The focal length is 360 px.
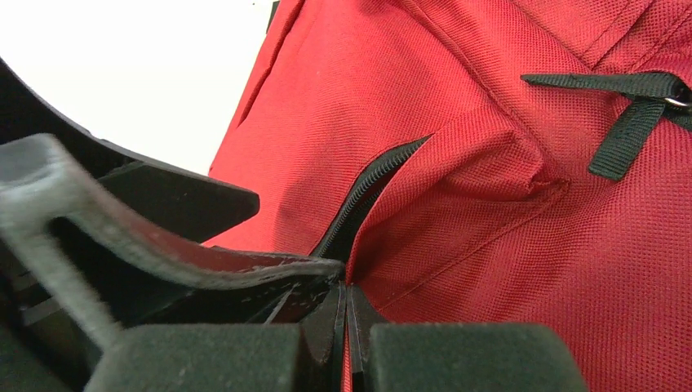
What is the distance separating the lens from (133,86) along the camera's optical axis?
1.701ft

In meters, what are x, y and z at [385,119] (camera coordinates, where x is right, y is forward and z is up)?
(0.014, 0.148, 0.034)

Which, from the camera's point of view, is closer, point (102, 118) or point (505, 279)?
point (505, 279)

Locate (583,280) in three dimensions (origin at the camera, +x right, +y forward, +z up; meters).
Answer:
(0.071, 0.108, -0.025)

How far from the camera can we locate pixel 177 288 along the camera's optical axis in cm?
8.5

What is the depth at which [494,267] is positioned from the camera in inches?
5.01

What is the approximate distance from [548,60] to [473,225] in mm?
69

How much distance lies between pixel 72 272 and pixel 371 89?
4.89 inches

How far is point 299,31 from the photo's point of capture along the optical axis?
25.8cm

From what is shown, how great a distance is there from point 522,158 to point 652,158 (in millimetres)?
36

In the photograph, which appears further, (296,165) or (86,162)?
(296,165)

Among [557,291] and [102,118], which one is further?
[102,118]

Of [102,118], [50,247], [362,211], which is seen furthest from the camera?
[102,118]

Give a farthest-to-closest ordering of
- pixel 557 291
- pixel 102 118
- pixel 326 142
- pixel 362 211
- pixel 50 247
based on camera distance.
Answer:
pixel 102 118 > pixel 326 142 > pixel 362 211 > pixel 557 291 > pixel 50 247

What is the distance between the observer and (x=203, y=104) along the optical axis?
1.908 ft

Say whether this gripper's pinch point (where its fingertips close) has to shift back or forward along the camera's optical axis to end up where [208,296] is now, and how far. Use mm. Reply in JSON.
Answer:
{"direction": "back", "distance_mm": 51}

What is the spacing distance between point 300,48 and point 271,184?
10.2 centimetres

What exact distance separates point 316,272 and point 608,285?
0.093 meters

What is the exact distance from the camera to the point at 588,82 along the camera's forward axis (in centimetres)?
11.4

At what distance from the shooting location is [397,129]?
0.473 feet

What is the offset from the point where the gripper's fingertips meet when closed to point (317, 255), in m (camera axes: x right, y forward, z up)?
(-0.012, 0.006, 0.013)

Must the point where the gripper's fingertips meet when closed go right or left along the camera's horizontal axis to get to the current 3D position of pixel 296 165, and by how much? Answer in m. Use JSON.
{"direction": "left", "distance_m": 0.026}

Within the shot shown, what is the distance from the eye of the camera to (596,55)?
13.4 centimetres

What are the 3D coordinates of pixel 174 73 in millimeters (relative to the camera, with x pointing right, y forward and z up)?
(-279, 551, 199)

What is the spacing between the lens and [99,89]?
0.494 metres

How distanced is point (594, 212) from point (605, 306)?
0.094ft

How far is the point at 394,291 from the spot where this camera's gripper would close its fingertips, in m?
0.021
